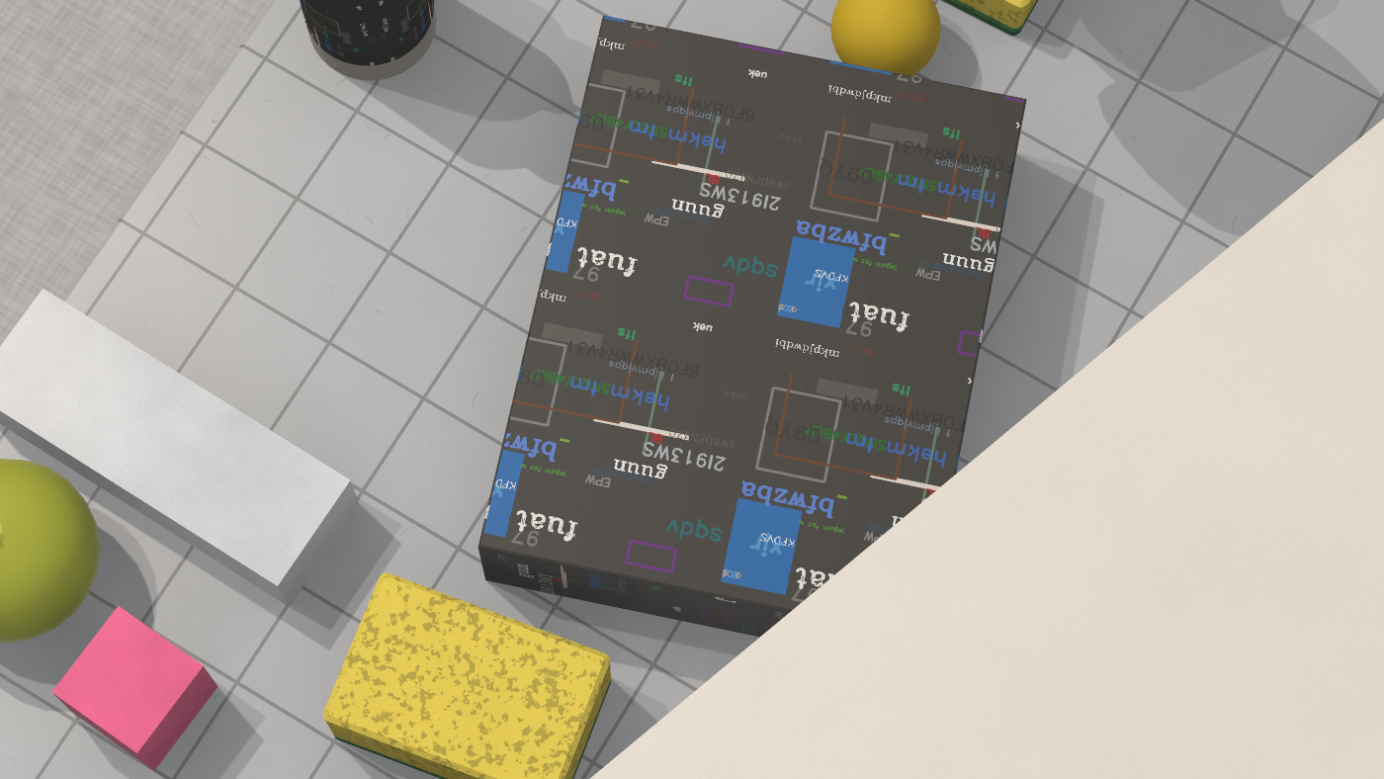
Estimate the camera's range to the box at (746, 325). 109.3 cm
Estimate the camera's range to the block at (169, 448). 109.8 cm
Estimate the camera's range to the point at (332, 511). 109.7 cm
Estimate the camera's range to the sponge at (465, 689). 106.6 cm
Estimate the camera's range to the point at (1029, 410). 114.1 cm
